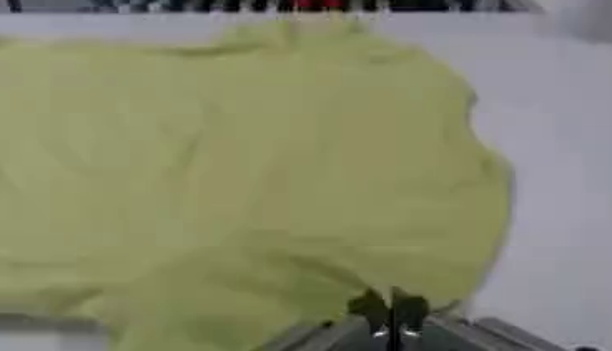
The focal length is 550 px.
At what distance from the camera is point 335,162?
398mm

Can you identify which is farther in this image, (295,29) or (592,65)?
(295,29)

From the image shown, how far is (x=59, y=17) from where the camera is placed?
0.744 m

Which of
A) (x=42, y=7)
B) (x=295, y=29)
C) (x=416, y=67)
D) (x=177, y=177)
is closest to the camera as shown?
(x=177, y=177)

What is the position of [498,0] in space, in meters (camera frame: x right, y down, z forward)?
(0.427, -0.388, 1.188)

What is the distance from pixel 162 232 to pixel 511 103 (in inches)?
12.33

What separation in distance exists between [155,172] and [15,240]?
0.095 meters

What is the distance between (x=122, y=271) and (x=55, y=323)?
1.55 inches

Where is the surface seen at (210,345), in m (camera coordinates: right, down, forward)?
(-0.043, 0.078, 0.260)

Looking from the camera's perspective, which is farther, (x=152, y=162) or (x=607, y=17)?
(x=607, y=17)

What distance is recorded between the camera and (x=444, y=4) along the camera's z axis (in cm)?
131.6

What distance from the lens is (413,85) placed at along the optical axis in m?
0.494

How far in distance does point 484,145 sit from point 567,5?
44.3 centimetres

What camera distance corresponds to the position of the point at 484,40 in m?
0.614

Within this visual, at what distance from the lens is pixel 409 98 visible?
47.3 centimetres

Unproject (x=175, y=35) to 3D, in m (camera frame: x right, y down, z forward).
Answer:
(-0.147, -0.160, 0.659)

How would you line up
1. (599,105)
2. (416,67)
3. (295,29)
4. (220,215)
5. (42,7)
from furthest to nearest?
(42,7), (295,29), (416,67), (599,105), (220,215)

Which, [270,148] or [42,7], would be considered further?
[42,7]

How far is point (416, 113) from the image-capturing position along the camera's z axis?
451 mm

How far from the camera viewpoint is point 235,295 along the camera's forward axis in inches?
11.10

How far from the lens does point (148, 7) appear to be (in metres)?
1.455

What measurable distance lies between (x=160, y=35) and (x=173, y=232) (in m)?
0.385

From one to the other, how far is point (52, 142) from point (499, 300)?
1.143ft
